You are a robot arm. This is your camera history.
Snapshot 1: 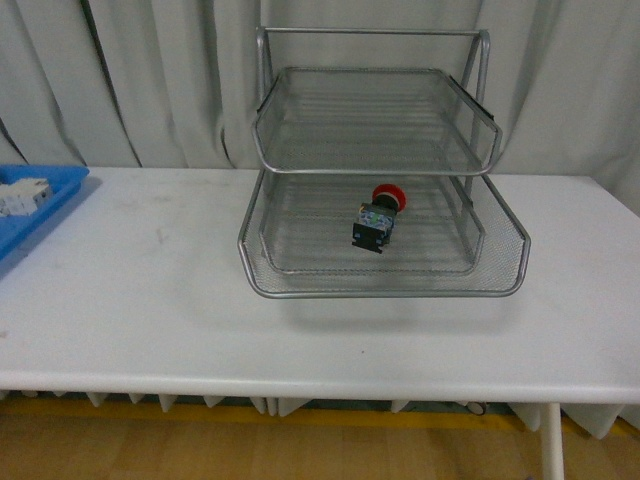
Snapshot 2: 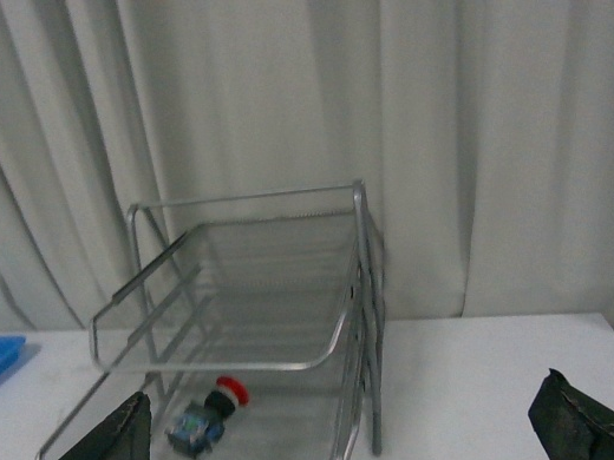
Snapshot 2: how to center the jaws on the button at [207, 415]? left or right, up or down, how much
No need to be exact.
Left: 8 cm, down: 24 cm
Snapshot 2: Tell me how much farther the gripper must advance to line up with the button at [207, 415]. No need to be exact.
23 cm
